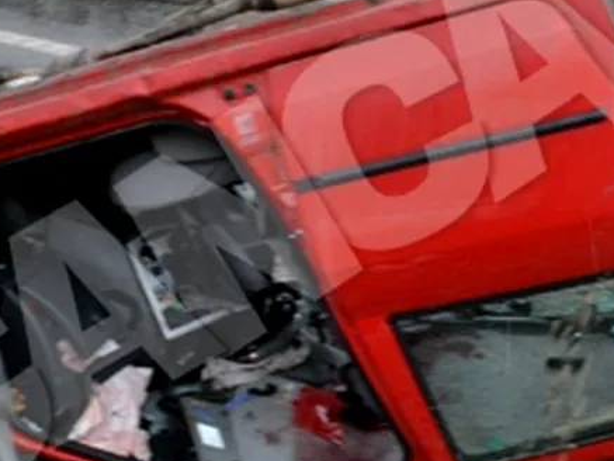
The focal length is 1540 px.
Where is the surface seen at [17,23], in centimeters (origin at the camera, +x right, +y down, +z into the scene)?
(-185, -132, 974)

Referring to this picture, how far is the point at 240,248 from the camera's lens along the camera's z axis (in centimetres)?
388

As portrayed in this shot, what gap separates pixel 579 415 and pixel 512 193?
1.94 ft

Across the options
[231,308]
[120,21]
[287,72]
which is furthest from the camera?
[120,21]

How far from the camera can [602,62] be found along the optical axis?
118 inches

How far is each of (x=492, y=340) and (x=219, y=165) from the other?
70 centimetres

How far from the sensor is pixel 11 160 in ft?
11.0

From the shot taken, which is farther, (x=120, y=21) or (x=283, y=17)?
(x=120, y=21)

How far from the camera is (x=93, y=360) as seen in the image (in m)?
3.69

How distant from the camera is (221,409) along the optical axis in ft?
12.1

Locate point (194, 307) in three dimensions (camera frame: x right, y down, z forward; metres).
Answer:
(-0.28, 0.19, 3.79)

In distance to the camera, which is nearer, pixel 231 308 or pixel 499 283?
pixel 499 283

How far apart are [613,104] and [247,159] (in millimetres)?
729

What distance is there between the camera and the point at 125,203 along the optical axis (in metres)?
3.43

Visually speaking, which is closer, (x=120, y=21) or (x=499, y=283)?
(x=499, y=283)

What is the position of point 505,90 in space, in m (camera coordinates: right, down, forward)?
(0.39, -0.28, 3.02)

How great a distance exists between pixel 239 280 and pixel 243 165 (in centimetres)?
88

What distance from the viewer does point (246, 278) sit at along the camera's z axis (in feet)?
13.0

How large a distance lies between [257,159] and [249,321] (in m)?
0.88

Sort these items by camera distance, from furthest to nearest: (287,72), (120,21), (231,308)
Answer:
(120,21), (231,308), (287,72)

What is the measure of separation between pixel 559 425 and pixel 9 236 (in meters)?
1.38

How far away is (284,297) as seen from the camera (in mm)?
4051

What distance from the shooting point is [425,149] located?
305 cm
